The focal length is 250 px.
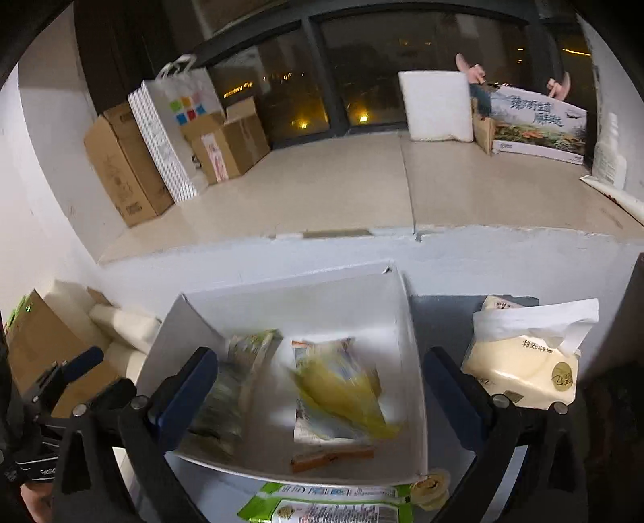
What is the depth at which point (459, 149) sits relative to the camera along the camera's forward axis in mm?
424

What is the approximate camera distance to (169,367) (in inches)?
10.27

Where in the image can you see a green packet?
[322,507]

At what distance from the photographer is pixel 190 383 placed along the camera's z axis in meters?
0.081

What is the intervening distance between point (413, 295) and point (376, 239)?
0.116 metres

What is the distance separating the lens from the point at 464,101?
0.378 metres

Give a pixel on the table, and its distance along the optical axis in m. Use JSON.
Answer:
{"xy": [443, 318], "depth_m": 0.307}

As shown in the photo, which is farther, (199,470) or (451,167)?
(451,167)

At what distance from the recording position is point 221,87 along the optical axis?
2.079 ft

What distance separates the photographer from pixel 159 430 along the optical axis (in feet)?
0.181

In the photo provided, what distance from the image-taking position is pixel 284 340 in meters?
0.344

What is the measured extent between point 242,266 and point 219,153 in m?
0.405

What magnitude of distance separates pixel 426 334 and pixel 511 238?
0.168 m

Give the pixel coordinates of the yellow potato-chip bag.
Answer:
(342, 390)

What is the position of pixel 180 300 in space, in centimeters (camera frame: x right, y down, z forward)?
(-19.2, 3.1, 30.8)

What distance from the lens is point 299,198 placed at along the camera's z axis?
1.305 feet

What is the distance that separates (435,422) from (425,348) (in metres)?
0.099

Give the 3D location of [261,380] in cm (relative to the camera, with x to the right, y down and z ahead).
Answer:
(-7.6, 13.7, 30.5)

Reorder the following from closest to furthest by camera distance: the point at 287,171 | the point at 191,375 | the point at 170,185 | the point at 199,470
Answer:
the point at 191,375 → the point at 199,470 → the point at 287,171 → the point at 170,185

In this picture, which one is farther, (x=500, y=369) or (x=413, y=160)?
(x=413, y=160)
